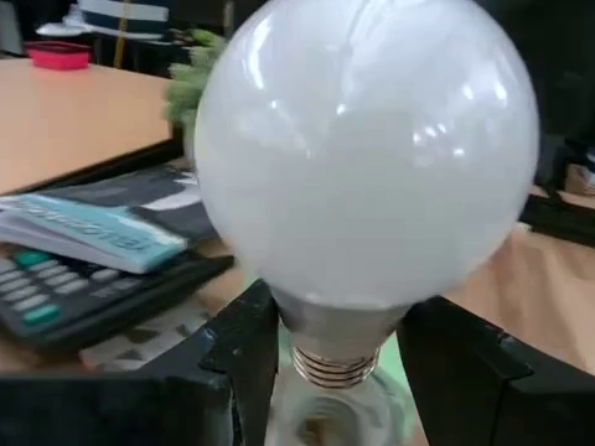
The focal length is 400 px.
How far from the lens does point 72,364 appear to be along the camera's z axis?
21.2 centimetres

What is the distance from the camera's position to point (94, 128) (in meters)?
0.596

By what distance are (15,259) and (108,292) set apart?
0.088 metres

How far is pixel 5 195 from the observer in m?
0.383

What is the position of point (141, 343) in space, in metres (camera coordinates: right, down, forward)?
(-0.090, 0.069, 0.228)

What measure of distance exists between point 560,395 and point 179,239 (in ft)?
0.849

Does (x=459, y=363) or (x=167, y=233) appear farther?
(x=167, y=233)

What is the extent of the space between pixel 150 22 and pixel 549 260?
220.3 cm

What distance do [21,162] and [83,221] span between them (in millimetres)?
242

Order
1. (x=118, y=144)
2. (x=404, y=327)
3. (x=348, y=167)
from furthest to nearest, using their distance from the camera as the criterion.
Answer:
(x=118, y=144), (x=404, y=327), (x=348, y=167)

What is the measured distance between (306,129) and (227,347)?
0.037 meters

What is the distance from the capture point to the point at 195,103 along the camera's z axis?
0.407 metres

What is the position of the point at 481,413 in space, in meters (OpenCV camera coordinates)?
(0.029, 0.030, 0.062)

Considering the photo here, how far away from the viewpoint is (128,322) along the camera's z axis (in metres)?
0.225

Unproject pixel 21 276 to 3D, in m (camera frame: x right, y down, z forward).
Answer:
(-0.168, 0.033, 0.239)

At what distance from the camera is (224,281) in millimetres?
296

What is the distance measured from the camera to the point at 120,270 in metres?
0.249

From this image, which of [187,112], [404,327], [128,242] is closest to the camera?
[404,327]

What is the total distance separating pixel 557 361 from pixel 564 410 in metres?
0.019

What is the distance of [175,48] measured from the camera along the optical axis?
6.488 feet

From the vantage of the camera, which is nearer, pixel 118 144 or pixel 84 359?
pixel 84 359

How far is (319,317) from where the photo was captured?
0.074 m

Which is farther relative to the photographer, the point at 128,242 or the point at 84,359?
the point at 128,242
